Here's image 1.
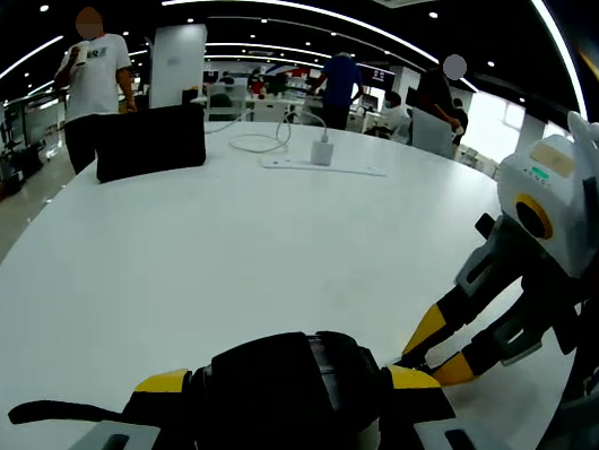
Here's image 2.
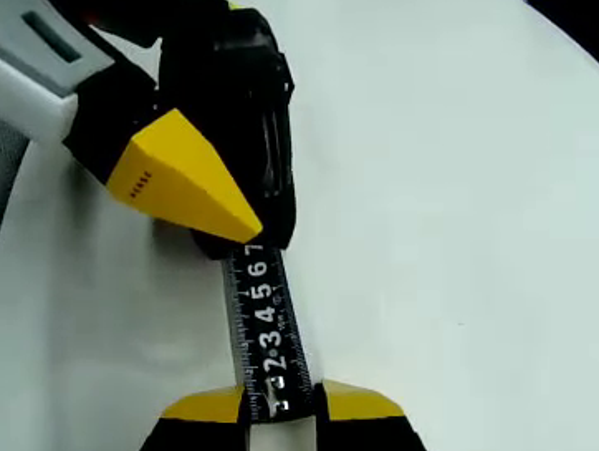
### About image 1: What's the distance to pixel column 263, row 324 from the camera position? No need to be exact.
17 centimeters

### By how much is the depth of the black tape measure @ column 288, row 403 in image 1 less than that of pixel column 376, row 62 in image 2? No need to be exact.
17 centimeters

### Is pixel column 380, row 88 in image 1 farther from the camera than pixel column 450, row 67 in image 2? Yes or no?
yes

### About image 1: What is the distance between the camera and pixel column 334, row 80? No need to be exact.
249 centimeters

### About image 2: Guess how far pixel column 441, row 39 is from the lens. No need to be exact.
25 centimeters

